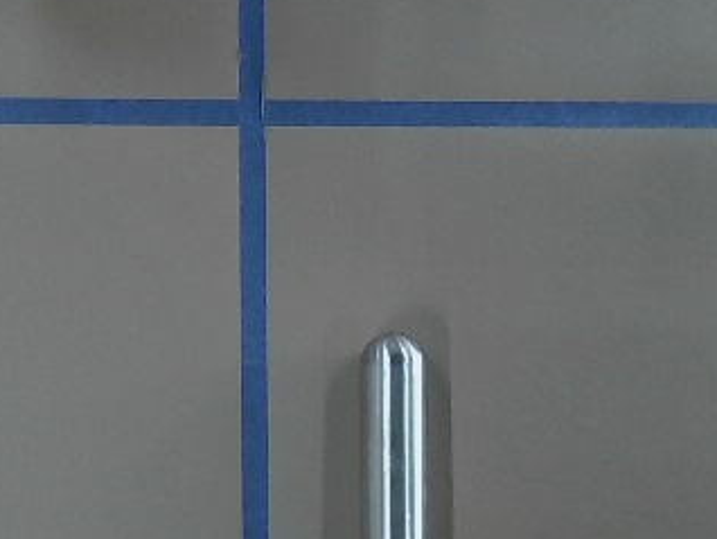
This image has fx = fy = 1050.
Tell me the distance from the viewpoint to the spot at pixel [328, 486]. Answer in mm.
387

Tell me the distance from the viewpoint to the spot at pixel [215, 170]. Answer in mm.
394

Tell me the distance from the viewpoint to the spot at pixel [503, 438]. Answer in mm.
396

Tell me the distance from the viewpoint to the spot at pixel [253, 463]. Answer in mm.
385

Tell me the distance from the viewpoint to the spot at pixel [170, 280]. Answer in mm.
388

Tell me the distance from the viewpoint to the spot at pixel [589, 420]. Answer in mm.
400

